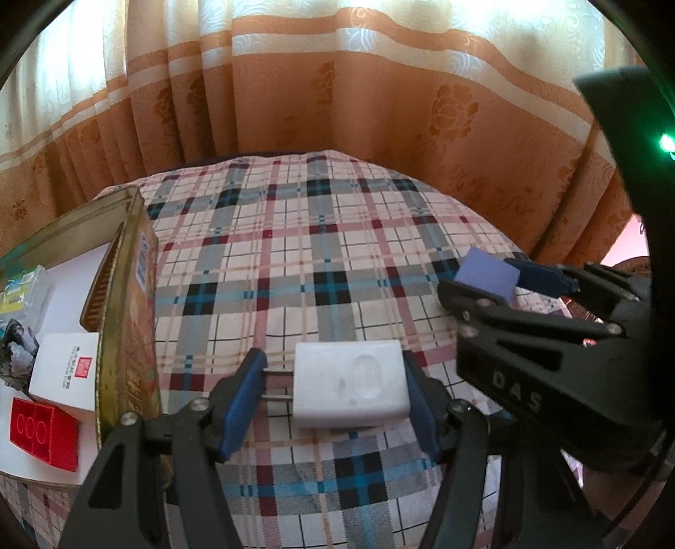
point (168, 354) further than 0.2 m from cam no
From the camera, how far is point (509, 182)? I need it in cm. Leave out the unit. 31.2
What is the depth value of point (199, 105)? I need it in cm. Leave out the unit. 33.8
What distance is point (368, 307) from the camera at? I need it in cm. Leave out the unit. 14.8
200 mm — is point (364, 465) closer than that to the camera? yes
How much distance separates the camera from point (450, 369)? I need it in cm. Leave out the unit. 12.4
